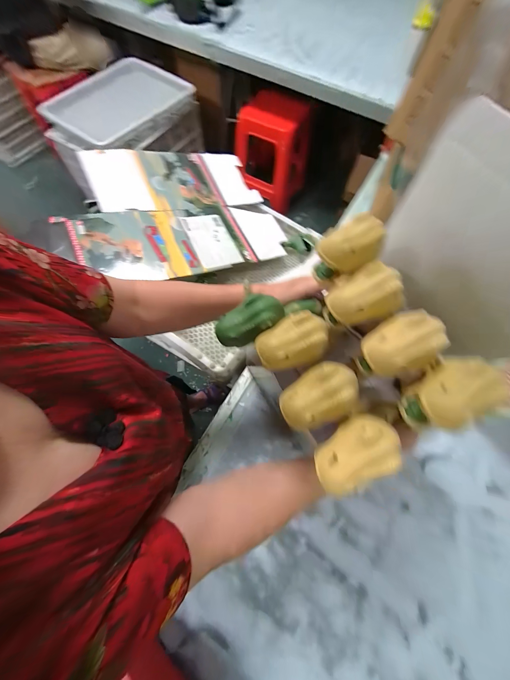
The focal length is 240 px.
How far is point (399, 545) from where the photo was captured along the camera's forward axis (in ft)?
1.46

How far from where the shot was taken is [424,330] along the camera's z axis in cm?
19.5

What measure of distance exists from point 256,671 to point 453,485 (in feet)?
1.55

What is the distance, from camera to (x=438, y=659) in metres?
0.40

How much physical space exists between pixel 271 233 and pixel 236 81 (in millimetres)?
1080

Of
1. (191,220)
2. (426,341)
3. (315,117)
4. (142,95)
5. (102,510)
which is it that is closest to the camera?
(102,510)

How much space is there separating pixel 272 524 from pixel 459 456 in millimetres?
492

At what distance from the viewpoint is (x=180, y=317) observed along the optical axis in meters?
0.33

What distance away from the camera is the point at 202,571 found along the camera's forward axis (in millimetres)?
221

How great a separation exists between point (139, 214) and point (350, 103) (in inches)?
40.26

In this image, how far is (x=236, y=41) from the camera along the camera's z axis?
3.540ft

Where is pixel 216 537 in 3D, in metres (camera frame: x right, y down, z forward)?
(-0.037, 0.187, 0.231)

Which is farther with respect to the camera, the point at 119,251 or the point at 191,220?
the point at 191,220

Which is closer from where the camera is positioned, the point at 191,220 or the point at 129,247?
the point at 129,247

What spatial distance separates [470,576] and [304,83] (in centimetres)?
162.4

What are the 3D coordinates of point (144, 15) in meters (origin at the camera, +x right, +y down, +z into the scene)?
(-0.519, -1.521, 1.119)

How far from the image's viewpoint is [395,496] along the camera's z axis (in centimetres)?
48.4

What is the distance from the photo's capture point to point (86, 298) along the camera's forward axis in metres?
0.24

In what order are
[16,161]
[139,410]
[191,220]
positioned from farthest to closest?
[16,161] > [191,220] > [139,410]

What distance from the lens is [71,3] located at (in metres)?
1.15

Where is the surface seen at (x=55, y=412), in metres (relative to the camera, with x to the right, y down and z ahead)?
(-0.151, 0.054, 0.183)

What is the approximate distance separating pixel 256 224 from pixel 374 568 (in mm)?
848

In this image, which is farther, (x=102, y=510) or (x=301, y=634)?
(x=301, y=634)
